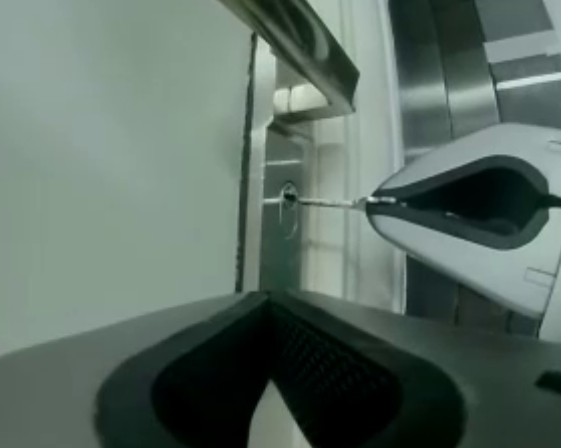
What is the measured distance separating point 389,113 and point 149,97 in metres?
0.258

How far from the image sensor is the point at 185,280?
0.498ft

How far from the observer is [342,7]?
0.250m

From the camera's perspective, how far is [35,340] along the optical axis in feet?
0.298

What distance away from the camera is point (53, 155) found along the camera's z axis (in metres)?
0.092

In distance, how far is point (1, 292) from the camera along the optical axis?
3.18 inches

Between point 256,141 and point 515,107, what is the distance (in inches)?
22.78

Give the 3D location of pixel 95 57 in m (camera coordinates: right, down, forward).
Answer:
(-0.076, -0.064, 0.097)

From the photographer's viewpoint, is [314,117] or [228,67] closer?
[228,67]

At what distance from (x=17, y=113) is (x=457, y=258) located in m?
0.192

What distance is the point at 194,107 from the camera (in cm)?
14.6

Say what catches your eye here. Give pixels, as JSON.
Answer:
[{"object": "key", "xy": [332, 203]}]

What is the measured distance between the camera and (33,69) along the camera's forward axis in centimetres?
7.8

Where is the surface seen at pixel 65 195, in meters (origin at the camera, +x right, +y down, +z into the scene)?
(-0.079, -0.007, 0.098)

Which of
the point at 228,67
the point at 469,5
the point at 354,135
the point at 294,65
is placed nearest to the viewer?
the point at 294,65

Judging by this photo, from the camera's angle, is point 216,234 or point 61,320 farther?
point 216,234

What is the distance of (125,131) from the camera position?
11.5cm

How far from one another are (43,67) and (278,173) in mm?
145
